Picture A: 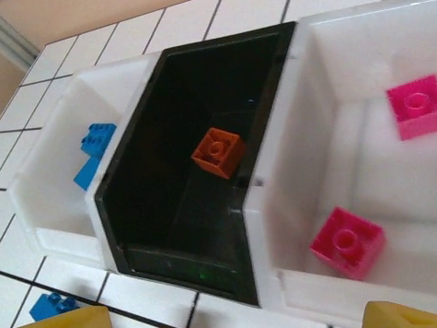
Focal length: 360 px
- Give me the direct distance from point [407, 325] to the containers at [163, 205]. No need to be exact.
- roughly 24 cm
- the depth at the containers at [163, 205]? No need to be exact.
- roughly 30 cm
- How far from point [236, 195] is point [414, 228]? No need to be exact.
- roughly 11 cm
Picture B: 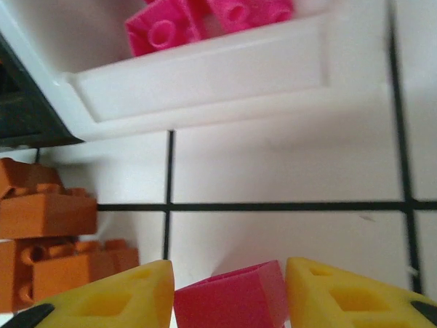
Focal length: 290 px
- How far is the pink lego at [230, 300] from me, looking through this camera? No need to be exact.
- roughly 9 cm
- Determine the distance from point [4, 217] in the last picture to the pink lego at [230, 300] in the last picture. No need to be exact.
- roughly 12 cm
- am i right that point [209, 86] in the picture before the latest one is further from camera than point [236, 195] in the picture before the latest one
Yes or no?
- yes
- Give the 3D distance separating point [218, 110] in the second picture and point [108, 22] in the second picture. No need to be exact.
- roughly 8 cm
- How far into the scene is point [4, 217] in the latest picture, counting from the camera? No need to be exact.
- roughly 14 cm
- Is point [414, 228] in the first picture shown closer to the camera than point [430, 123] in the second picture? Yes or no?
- no
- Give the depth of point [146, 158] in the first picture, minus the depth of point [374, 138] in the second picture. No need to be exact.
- 17 cm
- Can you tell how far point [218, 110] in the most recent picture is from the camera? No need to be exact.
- roughly 10 cm
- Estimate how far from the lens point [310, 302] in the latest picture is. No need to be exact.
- roughly 7 cm
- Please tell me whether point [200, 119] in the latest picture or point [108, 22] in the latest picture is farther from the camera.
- point [108, 22] in the latest picture
